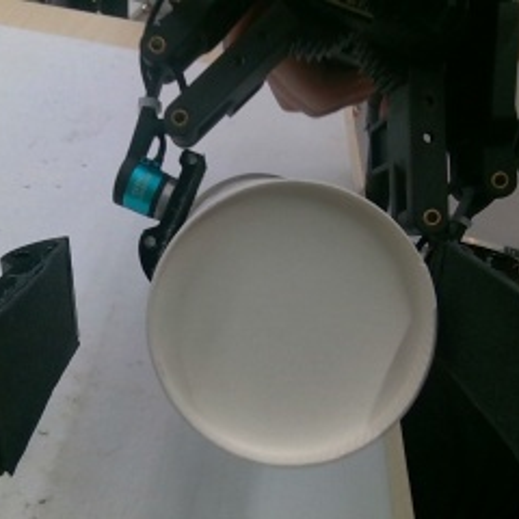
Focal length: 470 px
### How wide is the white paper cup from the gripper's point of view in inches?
2.0 inches.

